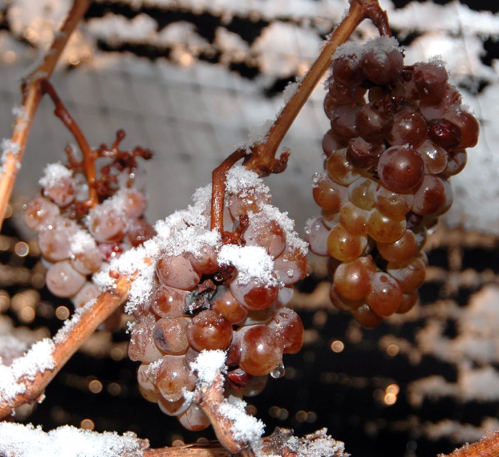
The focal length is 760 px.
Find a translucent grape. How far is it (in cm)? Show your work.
Pixel: (260, 349)
Edges: (257, 325), (262, 375)
Size in pixels = sqrt((262 - 257)**2 + (375 - 325)**2) = 50 px
Physical size ~ 1.4 cm
Distance = focal length * physical size / size in pixels = 760 * 1.4 / 50 = 21.3 cm
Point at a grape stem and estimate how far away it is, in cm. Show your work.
Pixel: (79, 139)
Edges: (45, 79), (97, 203)
Size in pixels = sqrt((97 - 45)**2 + (203 - 79)**2) = 134 px
Physical size ~ 4.9 cm
Distance = focal length * physical size / size in pixels = 760 * 4.9 / 134 = 27.8 cm
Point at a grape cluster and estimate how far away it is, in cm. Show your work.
Pixel: (386, 174)
Edges: (366, 326), (396, 40)
Size in pixels = sqrt((396 - 366)**2 + (326 - 40)**2) = 288 px
Physical size ~ 8.8 cm
Distance = focal length * physical size / size in pixels = 760 * 8.8 / 288 = 23.2 cm
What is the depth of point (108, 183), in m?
0.285
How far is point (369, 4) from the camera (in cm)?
23.0
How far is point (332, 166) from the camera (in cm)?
24.0
